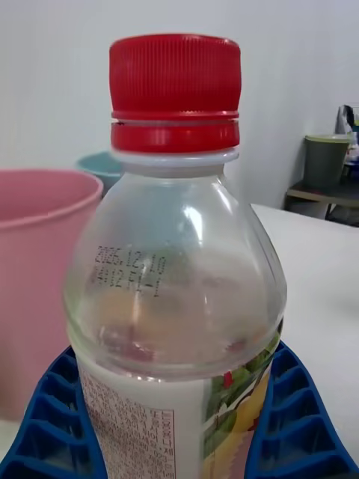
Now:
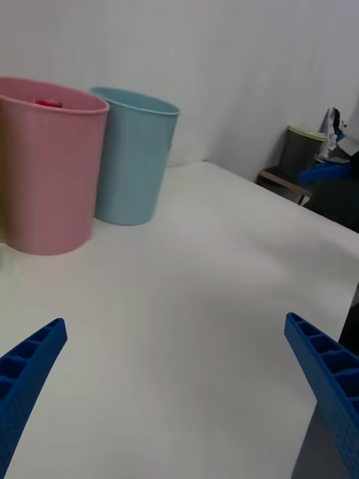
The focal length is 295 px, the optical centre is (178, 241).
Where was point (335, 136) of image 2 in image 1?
[354, 133]
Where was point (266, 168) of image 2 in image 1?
[292, 185]
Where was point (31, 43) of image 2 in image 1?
out of view
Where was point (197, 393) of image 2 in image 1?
out of view
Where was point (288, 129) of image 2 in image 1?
[306, 139]
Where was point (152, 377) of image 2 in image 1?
out of view
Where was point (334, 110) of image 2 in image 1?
[345, 107]
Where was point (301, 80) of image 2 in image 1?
[310, 85]
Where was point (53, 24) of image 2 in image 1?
[15, 91]
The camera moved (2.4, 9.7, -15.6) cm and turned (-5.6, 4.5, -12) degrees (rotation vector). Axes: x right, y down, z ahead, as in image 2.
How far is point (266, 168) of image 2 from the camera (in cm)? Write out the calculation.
In image 1: (292, 185)
Lens distortion: small
Without the rotation = (292, 185) rotated by (5.6, -4.5, 12) degrees = (280, 179)
Parallax in x = 280 - 266 = 14 px
Pixels from centre = 280 - 178 = 102 px
Depth = (focal length · move right - pixels from centre · move ahead) / parallax = (295 · 2.4 - 102 · (-15.6)) / 14 = (708 - (-1591.2)) / 14 = 2299.2 / 14 = 164.2 cm
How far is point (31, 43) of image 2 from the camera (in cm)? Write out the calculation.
In image 1: out of view, so can't triangulate
Estimated depth ≈ 47.0 cm
